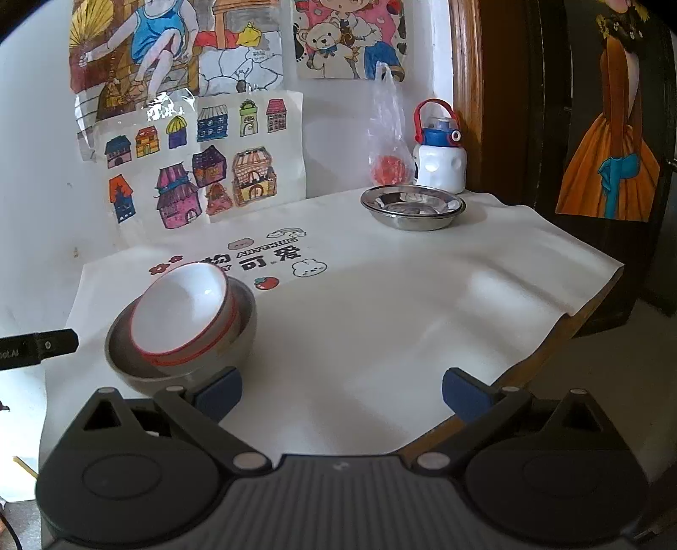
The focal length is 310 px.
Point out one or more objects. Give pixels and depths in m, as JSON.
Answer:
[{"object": "white cloth", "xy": [402, 317], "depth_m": 0.284}, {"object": "grey bowl", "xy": [241, 340], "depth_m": 0.198}, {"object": "thin plastic bag", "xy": [387, 140], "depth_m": 0.538}, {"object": "tilted white bowl", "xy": [184, 311], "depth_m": 0.211}]

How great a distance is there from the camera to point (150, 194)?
0.443 meters

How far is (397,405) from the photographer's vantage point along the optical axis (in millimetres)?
206

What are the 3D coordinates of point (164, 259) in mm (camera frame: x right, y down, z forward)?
(-267, -52, 415)

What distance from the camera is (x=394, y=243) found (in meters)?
0.410

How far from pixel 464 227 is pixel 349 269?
210mm

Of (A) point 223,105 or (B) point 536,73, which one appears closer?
(A) point 223,105

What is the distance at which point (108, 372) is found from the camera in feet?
0.746

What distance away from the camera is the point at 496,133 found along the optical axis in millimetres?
584

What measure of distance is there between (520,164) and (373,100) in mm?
439

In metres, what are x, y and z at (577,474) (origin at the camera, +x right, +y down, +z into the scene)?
(0.046, 0.036, 0.041)

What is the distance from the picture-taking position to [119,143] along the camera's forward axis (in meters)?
0.371

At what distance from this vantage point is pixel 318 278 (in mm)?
348

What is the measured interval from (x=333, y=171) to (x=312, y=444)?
1.776ft

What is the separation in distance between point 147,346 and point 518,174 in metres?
0.858

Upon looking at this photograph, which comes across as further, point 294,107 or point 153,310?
point 294,107

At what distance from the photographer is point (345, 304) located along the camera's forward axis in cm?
30.5

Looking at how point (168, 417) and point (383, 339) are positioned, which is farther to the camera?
point (383, 339)
